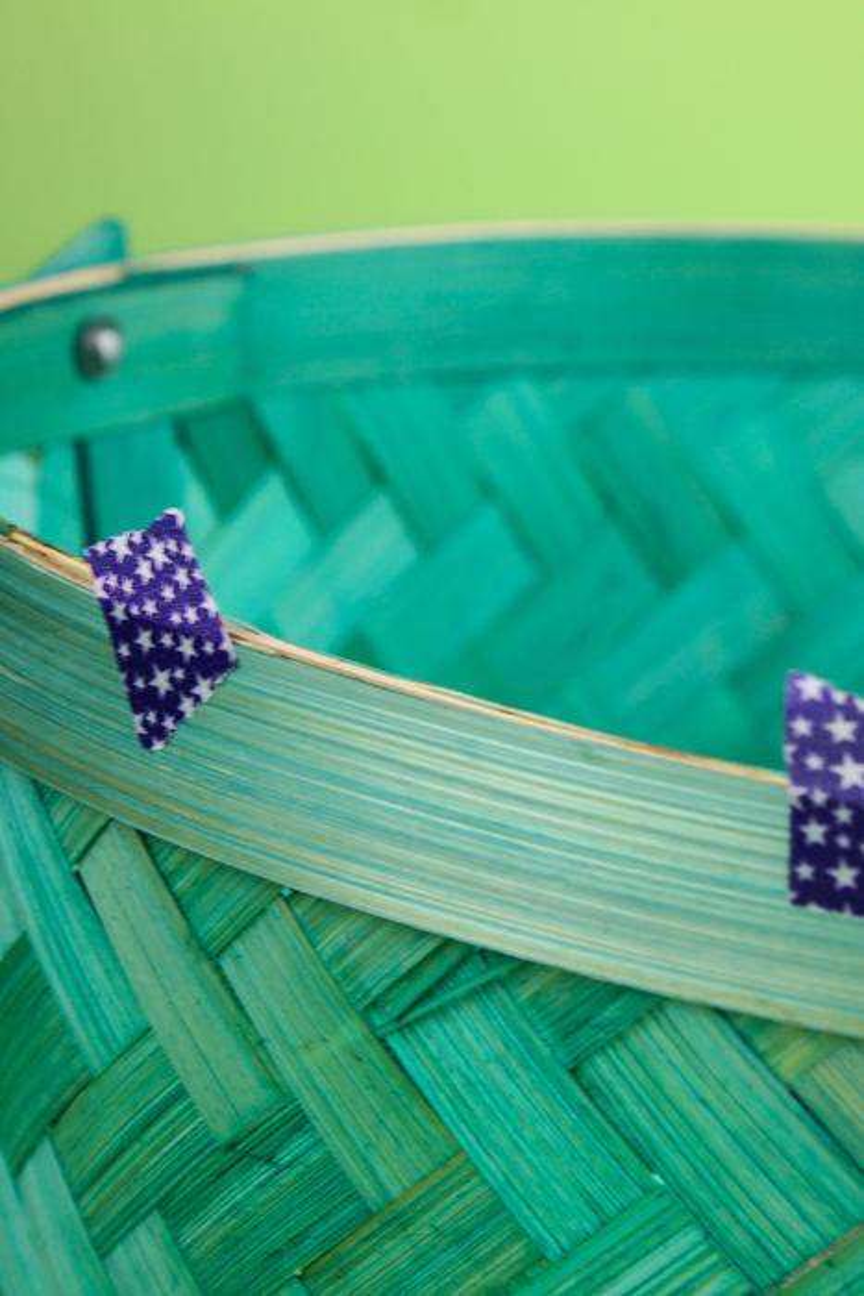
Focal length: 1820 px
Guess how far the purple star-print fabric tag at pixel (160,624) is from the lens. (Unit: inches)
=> 6.7 inches
